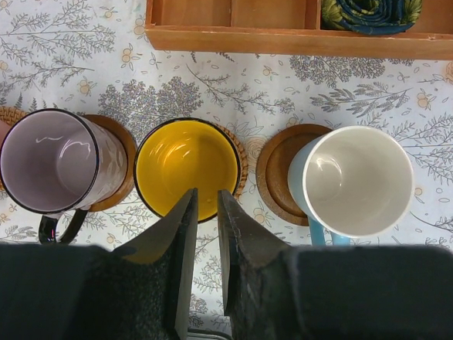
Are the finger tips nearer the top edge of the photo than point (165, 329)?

Yes

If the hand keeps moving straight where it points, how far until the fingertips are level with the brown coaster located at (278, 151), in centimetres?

13.3

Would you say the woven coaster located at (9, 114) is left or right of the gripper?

left

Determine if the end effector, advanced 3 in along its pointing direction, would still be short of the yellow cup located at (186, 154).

Yes

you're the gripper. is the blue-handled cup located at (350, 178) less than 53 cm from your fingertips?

Yes

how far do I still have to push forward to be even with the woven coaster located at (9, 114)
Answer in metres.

0.180

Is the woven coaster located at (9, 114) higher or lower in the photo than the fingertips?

Higher

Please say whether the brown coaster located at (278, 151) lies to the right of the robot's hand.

Yes

